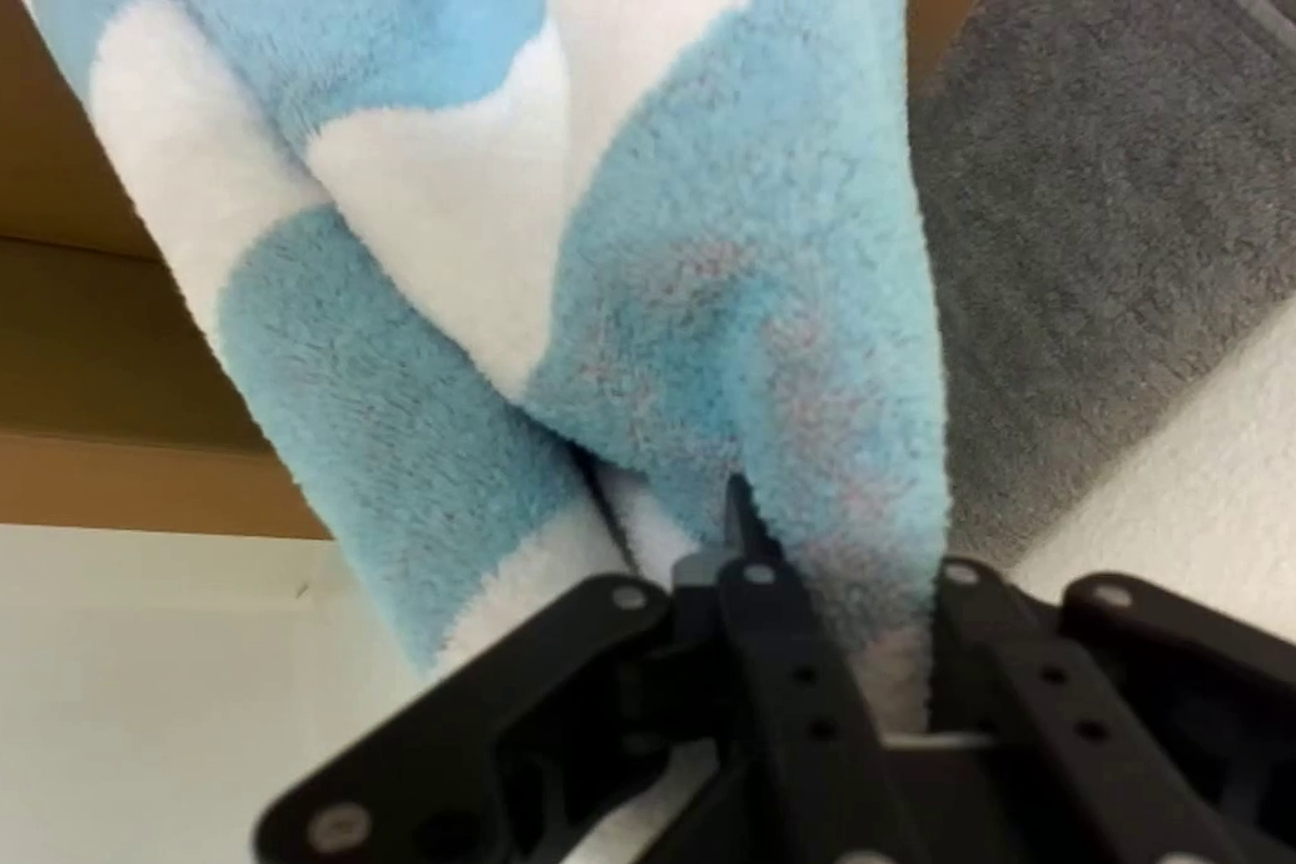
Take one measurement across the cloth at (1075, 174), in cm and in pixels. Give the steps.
Real size ≈ 14.4 cm
Endpoints: (953, 47), (1237, 342)
Size in the image = sqrt((1237 - 953)^2 + (342 - 47)^2) = 409 px
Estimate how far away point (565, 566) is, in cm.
15.3
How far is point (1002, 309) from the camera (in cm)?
32.9
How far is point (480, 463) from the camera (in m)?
0.155
